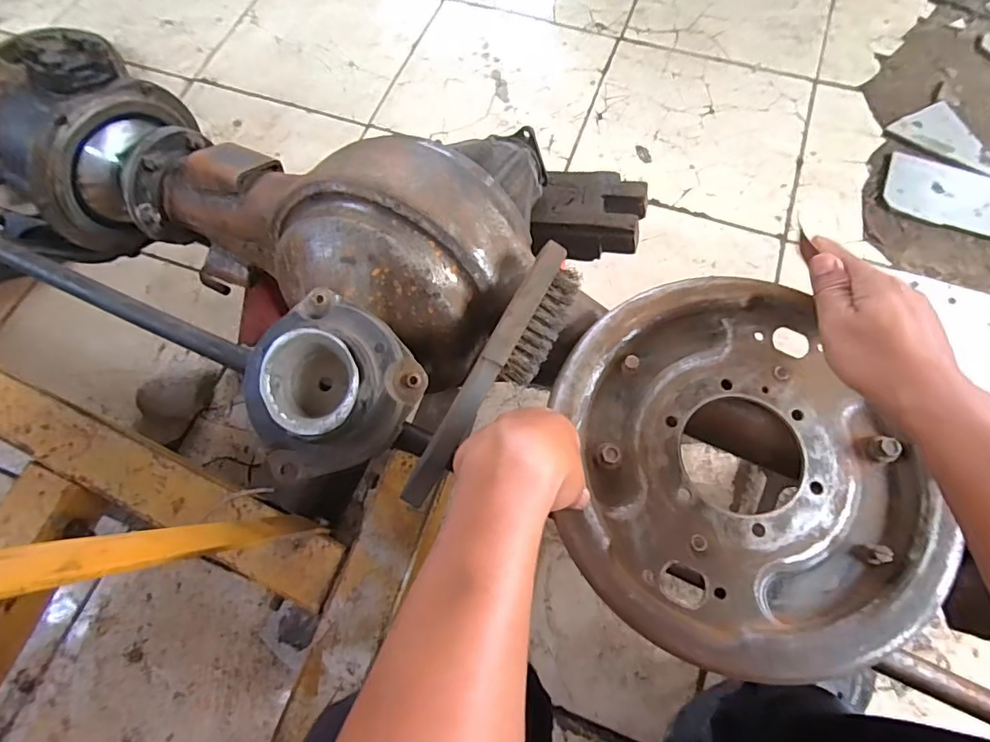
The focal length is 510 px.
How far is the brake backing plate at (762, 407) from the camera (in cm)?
39.4
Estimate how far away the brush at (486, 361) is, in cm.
41.1
